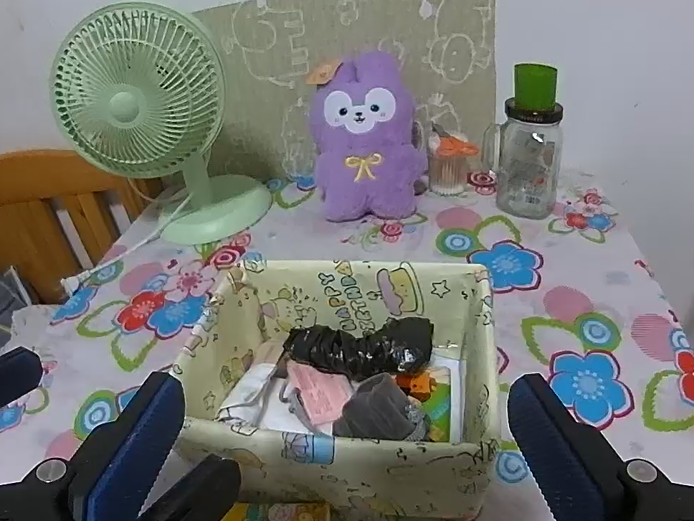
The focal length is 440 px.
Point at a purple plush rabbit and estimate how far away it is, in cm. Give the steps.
Position in the image: (370, 166)
Edge pixels: (315, 141), (410, 132)
Apparent size = sqrt((410 - 315)**2 + (141 - 132)**2) = 95 px
Physical size ~ 12.1 cm
Depth = focal length * physical size / apparent size = 440 * 12.1 / 95 = 56.0 cm
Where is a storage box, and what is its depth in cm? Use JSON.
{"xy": [259, 302], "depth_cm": 36.0}
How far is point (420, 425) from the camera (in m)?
0.241
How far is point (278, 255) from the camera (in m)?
0.523
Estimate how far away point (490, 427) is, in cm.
20.2
